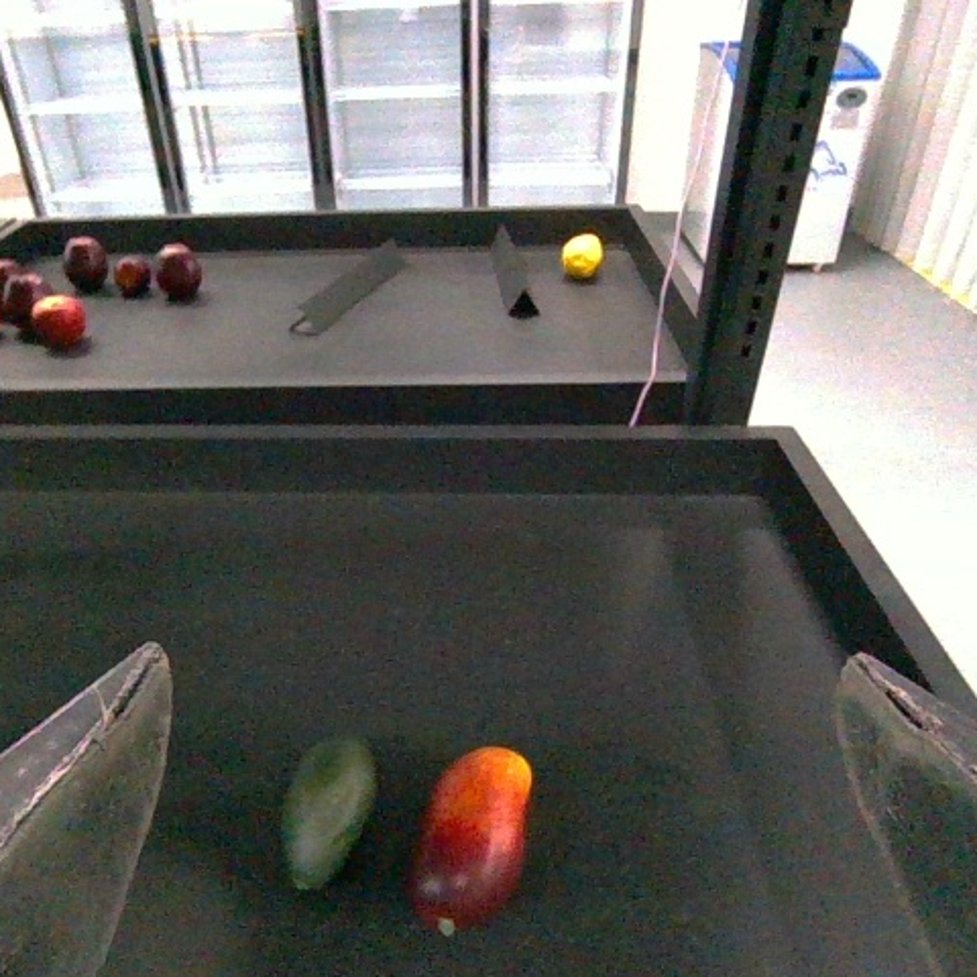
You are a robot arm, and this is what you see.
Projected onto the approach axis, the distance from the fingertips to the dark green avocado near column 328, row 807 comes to 256 millimeters.
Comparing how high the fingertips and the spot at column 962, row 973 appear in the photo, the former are higher.
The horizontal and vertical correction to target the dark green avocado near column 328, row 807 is 74 millimeters left and 340 millimeters down.
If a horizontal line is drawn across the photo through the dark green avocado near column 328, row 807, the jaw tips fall above it.
